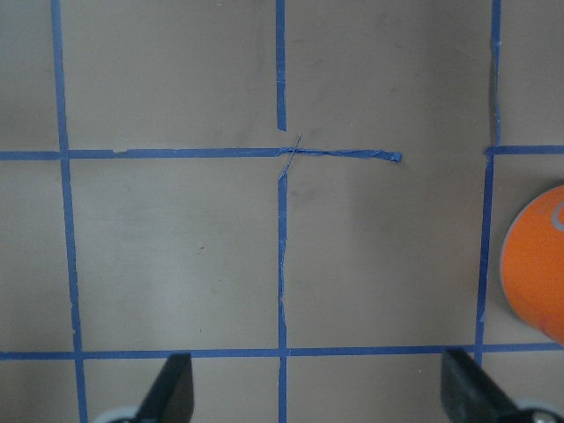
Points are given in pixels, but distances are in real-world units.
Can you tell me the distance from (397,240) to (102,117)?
1.190 ft

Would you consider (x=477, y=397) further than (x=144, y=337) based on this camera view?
No

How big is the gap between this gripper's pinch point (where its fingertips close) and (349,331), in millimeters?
350

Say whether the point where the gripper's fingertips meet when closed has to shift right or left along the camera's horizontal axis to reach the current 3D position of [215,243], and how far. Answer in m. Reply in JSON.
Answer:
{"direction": "left", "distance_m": 0.091}

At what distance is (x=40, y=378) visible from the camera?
1.621 ft

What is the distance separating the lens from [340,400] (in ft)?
1.655

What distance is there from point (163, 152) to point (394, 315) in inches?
13.06

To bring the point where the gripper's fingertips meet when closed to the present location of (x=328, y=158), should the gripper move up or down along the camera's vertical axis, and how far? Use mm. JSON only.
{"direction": "up", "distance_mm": 120}

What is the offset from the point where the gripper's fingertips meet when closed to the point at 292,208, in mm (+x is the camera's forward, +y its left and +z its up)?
(312, 2, 63)

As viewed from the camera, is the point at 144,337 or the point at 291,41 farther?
the point at 144,337

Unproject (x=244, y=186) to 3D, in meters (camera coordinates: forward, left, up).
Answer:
(0.468, 0.044, 0.030)

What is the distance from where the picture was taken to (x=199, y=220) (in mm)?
472

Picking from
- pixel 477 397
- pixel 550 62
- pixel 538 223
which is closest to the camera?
pixel 477 397

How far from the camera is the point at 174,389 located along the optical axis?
0.401 ft

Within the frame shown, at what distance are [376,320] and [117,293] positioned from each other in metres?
0.310

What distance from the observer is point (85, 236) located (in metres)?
0.473

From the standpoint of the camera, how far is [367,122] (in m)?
0.461

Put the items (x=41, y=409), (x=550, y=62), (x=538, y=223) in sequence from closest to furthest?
1. (x=538, y=223)
2. (x=550, y=62)
3. (x=41, y=409)

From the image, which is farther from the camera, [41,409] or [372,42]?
[41,409]

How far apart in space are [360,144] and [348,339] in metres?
0.234

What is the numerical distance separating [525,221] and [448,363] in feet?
1.229

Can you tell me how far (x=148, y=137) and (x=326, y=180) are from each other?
206 mm

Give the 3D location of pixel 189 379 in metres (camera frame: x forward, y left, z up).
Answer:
(0.144, 0.033, -0.059)

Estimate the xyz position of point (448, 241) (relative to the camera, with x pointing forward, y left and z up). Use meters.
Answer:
(0.481, -0.195, -0.033)

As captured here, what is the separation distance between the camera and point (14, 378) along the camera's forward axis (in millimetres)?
494

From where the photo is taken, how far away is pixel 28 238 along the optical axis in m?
0.472

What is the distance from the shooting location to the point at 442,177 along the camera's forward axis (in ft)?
1.545
